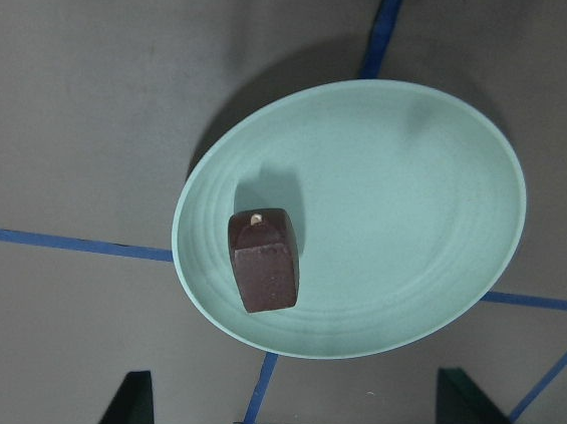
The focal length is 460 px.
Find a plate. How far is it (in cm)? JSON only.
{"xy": [398, 184], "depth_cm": 26.7}
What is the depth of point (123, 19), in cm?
21.3
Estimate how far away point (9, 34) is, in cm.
21.5
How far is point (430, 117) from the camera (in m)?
0.234
